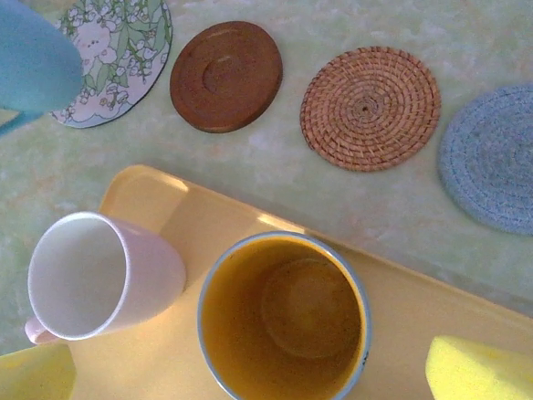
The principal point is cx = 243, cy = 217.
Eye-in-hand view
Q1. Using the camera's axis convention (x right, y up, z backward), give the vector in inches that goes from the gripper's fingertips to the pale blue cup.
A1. (-6.1, 5.6, -5.2)

